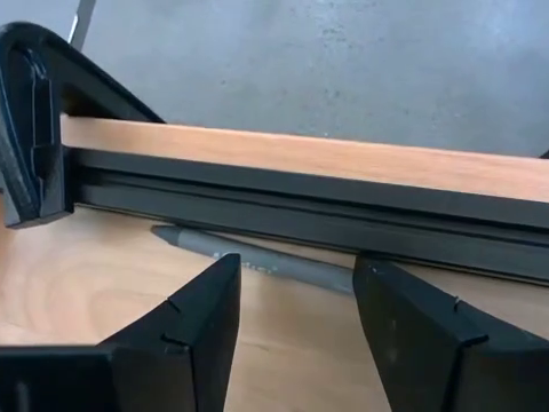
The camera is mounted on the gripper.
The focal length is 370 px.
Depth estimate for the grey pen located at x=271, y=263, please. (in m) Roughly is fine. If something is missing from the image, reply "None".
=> 0.12 m
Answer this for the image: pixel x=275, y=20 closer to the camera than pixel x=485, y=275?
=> No
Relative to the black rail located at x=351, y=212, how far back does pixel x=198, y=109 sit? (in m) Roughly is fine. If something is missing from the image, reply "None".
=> 0.98 m
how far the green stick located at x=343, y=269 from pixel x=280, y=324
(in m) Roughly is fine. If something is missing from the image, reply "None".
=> None
